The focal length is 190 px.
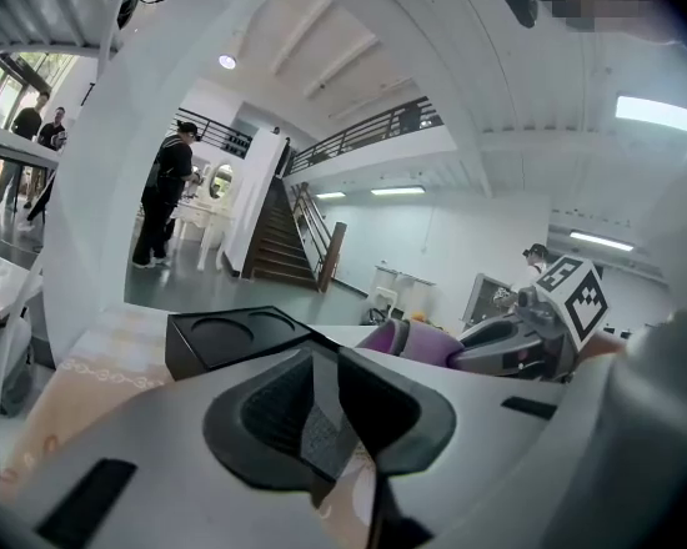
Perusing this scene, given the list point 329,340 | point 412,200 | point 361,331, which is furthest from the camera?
point 412,200

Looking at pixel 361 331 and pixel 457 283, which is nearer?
pixel 361 331

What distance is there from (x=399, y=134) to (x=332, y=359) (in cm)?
342.8

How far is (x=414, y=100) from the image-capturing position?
2.51 metres

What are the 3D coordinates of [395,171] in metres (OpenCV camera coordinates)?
(0.948, -1.806, 3.026)

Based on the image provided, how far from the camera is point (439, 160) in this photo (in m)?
2.20

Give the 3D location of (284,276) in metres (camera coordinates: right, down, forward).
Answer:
(-0.957, 0.038, 2.958)

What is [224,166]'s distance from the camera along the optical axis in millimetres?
2283

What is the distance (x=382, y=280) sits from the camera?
337.1cm

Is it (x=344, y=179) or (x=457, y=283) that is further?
(x=344, y=179)

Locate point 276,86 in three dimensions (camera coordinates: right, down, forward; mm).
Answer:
(-1783, -5305, 3650)

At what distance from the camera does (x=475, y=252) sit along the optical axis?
2.71 meters

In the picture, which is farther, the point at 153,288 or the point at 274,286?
the point at 274,286

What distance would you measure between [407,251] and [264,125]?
5.36 meters

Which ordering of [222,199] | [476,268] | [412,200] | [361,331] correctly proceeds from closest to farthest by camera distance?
[361,331], [222,199], [476,268], [412,200]

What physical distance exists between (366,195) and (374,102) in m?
2.51

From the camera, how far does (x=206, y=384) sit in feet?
0.20

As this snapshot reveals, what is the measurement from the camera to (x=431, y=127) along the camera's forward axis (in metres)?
2.05

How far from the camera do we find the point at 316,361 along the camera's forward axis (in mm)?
263

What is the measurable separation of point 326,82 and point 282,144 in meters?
3.58

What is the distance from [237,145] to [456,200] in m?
5.70

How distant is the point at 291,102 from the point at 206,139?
2676mm

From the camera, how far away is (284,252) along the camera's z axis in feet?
10.73
